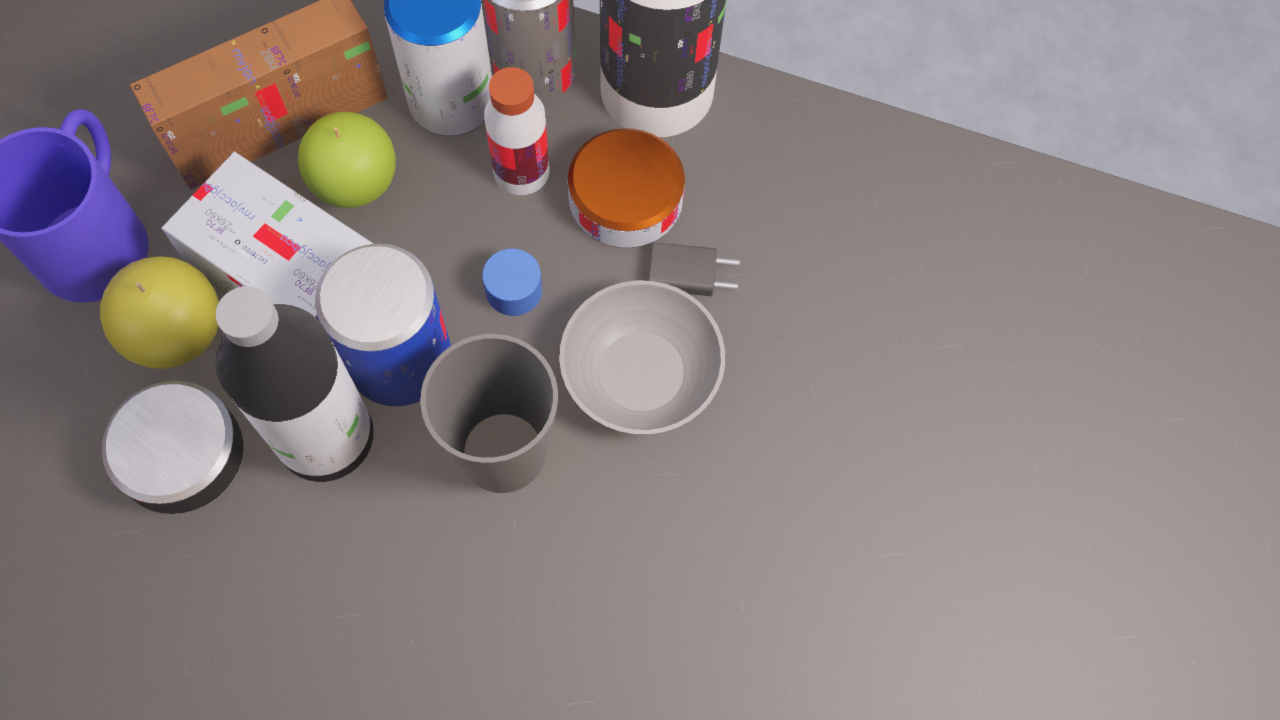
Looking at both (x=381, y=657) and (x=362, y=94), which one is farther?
(x=362, y=94)

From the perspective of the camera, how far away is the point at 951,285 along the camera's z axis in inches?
36.41

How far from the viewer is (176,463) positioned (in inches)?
32.46

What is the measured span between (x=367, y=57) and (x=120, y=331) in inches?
10.30

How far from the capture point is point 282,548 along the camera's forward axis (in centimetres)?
84.1

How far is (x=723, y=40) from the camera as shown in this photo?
200.3cm

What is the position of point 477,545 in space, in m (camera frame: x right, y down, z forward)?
(-0.108, 0.124, 0.845)

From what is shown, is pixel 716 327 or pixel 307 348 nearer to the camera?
pixel 307 348

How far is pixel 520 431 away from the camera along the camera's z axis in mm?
871

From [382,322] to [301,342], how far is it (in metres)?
0.08

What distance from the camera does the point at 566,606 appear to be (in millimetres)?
831

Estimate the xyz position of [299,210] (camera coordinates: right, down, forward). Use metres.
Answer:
(-0.232, -0.102, 0.860)

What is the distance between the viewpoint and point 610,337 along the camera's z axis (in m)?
0.90

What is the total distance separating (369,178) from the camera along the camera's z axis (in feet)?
2.93

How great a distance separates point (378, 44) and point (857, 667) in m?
0.59

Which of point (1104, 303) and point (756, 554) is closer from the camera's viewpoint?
point (756, 554)

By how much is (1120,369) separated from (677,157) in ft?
1.16

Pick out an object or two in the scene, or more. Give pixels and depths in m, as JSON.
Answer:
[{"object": "bowl", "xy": [642, 357], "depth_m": 0.894}, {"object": "cup", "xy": [492, 409], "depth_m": 0.866}]
